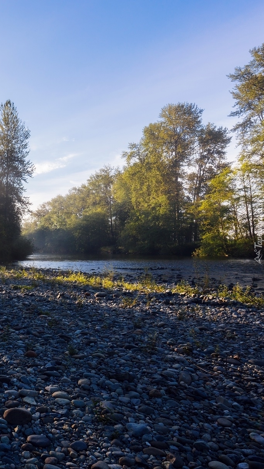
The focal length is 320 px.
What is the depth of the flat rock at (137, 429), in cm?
334.6
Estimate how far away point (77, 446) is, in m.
2.963
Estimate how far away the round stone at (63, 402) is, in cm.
368.9
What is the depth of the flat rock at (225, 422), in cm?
365.4
